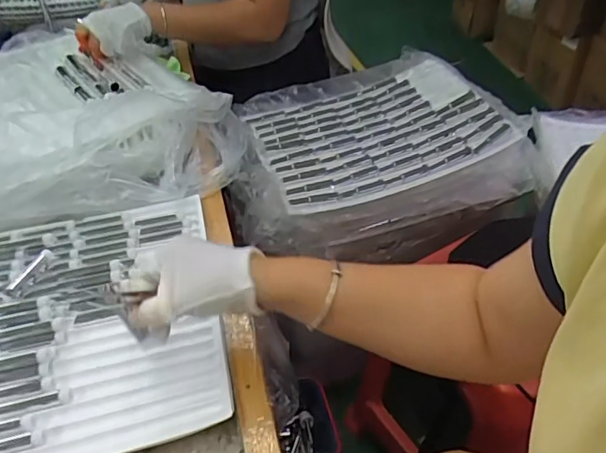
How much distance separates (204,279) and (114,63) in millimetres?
616

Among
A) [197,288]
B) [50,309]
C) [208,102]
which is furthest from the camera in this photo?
[208,102]

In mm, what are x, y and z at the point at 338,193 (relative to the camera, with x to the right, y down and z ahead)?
(57, -53, 826)

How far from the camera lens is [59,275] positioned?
0.56 meters

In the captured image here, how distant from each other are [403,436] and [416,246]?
1.181 ft

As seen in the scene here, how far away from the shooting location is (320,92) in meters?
1.04

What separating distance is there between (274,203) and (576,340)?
0.56m

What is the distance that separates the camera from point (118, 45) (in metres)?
0.89

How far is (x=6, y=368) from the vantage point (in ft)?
1.59

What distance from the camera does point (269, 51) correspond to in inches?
42.98

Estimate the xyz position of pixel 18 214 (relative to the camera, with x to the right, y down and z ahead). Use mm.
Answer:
(-350, -15, 634)

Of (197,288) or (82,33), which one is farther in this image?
(82,33)

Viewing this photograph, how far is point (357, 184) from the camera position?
0.84 metres

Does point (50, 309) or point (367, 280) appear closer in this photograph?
point (367, 280)

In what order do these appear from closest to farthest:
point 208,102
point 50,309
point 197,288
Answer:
point 197,288, point 50,309, point 208,102

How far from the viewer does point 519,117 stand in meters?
0.86

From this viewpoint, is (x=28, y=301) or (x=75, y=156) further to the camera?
(x=75, y=156)

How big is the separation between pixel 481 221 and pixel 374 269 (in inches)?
24.46

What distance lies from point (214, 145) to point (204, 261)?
1.152 feet

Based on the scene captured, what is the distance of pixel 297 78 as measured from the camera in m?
1.30

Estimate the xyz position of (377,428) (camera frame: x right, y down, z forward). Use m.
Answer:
(0.163, 0.445, 1.131)

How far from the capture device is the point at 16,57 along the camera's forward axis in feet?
3.00

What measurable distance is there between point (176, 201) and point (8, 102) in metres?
0.32
